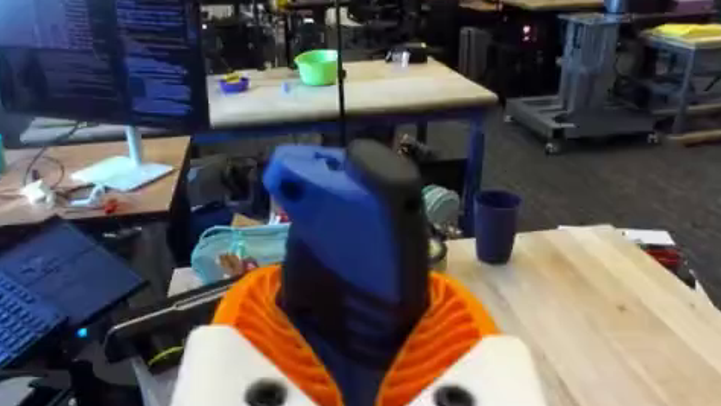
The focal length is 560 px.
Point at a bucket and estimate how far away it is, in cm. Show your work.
Location: (317, 60)
Endpoints: (298, 70), (337, 65)
Apparent span = √((337 - 298)² + (70 - 65)²) = 39 px
Physical span ≈ 18.2 cm
Distance from the camera = focal length × physical span / apparent span = 560 × 18.2 / 39 = 261.3 cm
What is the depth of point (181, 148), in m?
1.878
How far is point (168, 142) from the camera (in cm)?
192.7
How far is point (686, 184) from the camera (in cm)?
336.2
